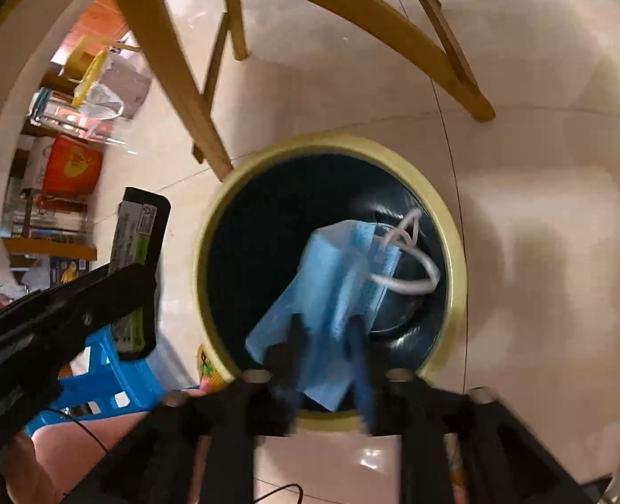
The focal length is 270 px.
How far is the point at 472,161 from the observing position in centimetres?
39.8

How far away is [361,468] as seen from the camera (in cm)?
43.1

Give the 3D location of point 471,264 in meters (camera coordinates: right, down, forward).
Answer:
(0.264, 0.020, 0.394)

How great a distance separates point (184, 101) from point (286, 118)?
285 millimetres

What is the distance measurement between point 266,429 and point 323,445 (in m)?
0.537

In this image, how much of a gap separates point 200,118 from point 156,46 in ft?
0.625

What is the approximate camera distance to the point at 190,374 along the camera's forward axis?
2.234ft

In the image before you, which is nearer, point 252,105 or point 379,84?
point 379,84

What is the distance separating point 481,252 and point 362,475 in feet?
1.643

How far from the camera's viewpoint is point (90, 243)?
3.605 feet

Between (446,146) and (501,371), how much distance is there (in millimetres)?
409

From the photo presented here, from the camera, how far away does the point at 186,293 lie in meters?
0.689

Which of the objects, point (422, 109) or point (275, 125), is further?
point (275, 125)

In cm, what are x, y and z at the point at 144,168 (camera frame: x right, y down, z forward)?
(-62.1, -30.8, 85.5)

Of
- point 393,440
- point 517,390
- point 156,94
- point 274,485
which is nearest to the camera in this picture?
point 517,390

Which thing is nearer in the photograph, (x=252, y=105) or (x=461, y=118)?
(x=461, y=118)

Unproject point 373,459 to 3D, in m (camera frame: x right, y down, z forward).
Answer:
(0.121, 0.414, 0.421)

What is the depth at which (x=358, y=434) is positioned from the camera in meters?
0.448

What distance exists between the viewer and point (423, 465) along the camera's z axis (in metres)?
0.047

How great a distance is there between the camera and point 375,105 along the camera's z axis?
49.0cm

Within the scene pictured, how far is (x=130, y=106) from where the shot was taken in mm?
953

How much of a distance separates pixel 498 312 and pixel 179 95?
60.6 cm

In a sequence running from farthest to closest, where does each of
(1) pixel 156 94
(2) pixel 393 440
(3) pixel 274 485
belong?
(1) pixel 156 94
(3) pixel 274 485
(2) pixel 393 440
